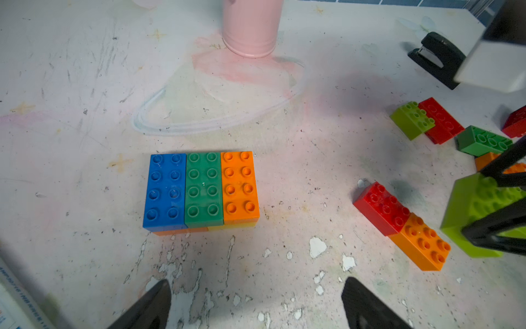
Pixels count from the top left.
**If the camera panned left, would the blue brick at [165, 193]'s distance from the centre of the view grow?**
No.

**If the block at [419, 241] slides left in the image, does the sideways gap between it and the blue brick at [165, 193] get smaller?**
Yes.

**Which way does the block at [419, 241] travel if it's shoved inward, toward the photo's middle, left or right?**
Left.

